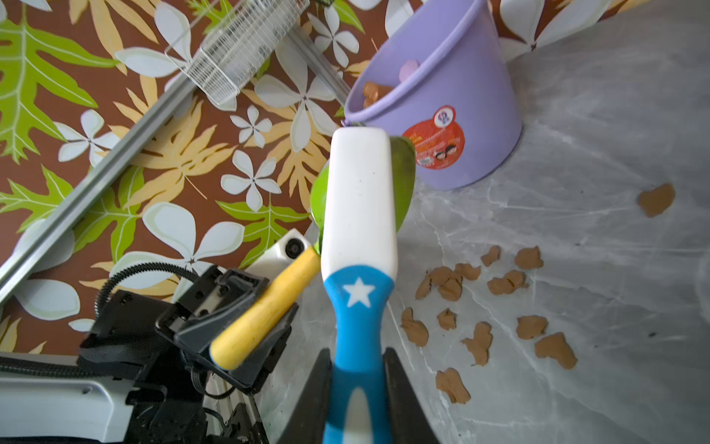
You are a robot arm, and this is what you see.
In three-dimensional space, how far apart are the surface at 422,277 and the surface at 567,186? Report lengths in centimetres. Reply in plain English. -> Looks like 18.4 centimetres.
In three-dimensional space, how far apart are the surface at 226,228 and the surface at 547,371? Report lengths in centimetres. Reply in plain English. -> Looks like 64.1 centimetres.
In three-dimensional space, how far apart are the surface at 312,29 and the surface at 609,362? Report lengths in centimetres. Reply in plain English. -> Looks like 79.8 centimetres.
